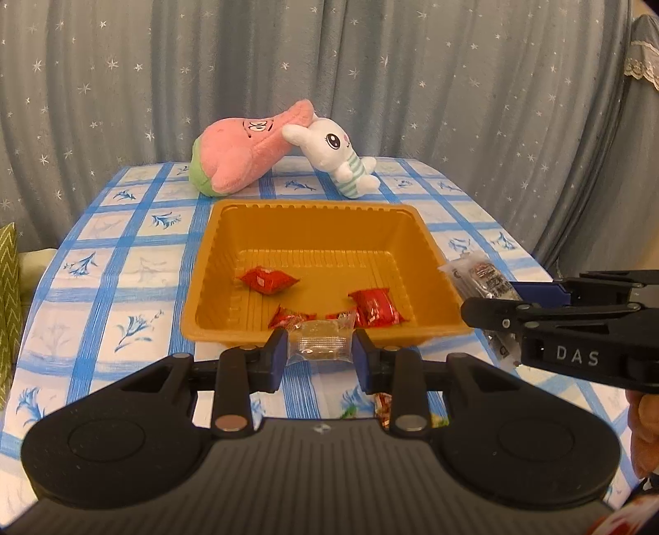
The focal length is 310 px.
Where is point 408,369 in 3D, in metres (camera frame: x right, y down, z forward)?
(0.026, 0.033, 0.086)

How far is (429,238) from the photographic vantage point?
14.27 inches

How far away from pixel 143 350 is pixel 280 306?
162 mm

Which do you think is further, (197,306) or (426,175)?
(426,175)

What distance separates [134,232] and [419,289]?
1.384 ft

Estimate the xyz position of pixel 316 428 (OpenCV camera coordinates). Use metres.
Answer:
(-0.001, 0.036, 0.059)

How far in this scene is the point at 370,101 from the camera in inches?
26.26

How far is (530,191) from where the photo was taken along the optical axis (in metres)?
0.978

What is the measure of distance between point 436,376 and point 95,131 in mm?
848

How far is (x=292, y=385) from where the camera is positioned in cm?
27.1

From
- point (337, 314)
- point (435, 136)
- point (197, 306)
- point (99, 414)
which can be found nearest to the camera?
point (99, 414)

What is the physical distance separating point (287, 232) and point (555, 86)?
3.604 ft

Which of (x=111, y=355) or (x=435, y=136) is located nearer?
(x=111, y=355)

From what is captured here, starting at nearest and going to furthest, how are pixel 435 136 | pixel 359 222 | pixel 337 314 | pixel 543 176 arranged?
pixel 337 314
pixel 359 222
pixel 435 136
pixel 543 176

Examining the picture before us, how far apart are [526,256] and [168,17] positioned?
0.891 m

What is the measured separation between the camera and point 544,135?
0.837 metres

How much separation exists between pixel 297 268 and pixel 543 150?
1.068m

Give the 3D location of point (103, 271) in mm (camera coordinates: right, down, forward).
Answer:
(-298, 15, 344)

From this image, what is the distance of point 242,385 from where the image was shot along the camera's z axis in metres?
0.076

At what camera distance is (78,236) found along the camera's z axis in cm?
39.2

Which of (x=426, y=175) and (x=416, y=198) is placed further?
(x=426, y=175)

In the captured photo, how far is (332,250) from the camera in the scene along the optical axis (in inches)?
16.63

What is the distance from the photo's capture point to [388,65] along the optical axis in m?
0.594
